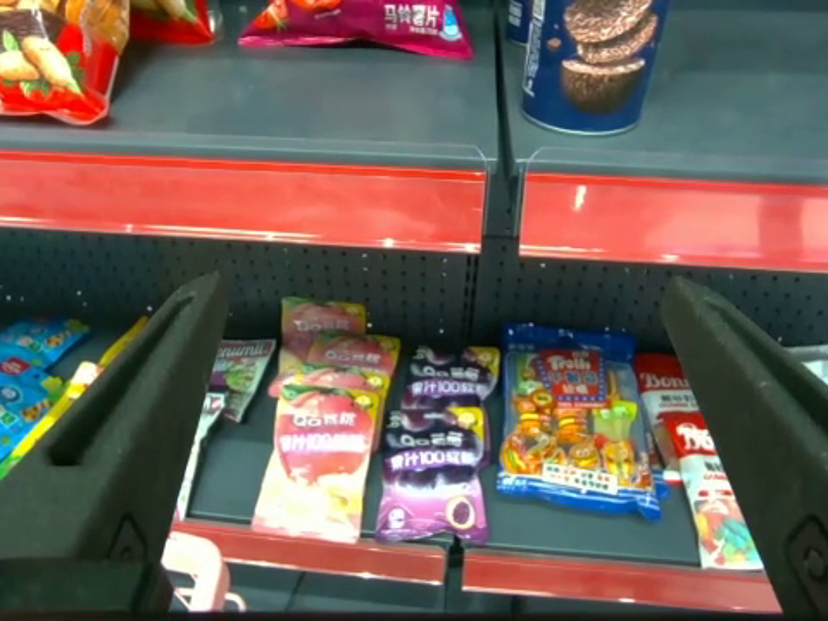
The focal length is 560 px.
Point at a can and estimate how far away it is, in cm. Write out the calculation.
Location: (592, 43)
Edge pixels: (525, 67), (651, 67)
Apparent span = 651 − 525 = 126 px
True span ≈ 6.3 cm
Depth = focal length × true span / apparent span = 560 × 6.3 / 126 = 28.0 cm
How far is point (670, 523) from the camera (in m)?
0.571
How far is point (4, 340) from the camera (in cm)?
75.2
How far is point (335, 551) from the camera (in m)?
0.569
